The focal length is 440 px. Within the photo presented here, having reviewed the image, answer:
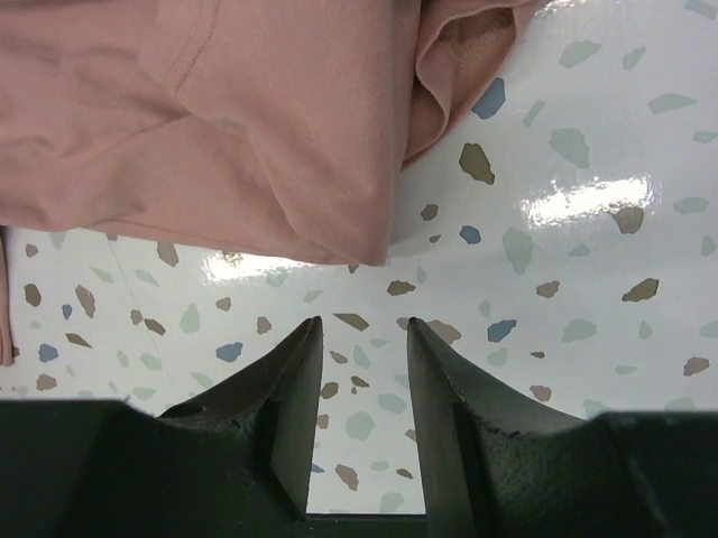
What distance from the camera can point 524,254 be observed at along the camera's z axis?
19.4 cm

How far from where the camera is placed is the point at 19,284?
26.8cm

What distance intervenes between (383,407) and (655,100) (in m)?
0.19

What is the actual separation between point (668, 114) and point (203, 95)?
0.18 meters

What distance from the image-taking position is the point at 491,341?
0.698 feet

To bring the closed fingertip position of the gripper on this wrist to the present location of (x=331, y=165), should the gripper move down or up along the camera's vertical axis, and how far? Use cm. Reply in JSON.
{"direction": "up", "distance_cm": 5.8}

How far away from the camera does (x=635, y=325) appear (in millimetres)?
194

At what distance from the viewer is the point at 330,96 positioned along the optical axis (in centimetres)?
15.1

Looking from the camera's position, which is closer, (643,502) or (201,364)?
(643,502)

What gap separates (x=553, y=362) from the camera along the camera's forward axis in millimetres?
210

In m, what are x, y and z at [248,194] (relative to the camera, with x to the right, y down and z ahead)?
(-0.054, -0.037, 0.200)

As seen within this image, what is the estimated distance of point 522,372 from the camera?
0.21 metres

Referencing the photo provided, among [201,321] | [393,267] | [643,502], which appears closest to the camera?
[643,502]

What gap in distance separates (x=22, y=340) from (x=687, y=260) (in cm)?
37.6

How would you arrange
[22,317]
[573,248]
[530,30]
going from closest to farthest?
1. [530,30]
2. [573,248]
3. [22,317]

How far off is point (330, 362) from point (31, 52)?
0.21m

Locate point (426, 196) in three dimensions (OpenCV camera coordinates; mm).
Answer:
(26, -35, 194)

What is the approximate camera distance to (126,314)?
0.26 meters

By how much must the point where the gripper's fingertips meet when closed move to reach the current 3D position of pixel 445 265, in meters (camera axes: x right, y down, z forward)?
(0.037, -0.023, 0.054)

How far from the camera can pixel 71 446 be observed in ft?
0.10

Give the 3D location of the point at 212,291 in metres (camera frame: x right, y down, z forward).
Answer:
(-0.084, 0.009, 0.238)

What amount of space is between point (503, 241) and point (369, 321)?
2.98 inches

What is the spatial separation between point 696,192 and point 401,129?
0.12 metres

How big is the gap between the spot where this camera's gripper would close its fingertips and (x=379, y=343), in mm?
80

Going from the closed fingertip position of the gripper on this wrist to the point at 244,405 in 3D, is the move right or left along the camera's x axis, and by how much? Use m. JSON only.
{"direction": "left", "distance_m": 0.020}

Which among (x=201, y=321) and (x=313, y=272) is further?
(x=201, y=321)

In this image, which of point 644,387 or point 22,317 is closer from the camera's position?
point 644,387
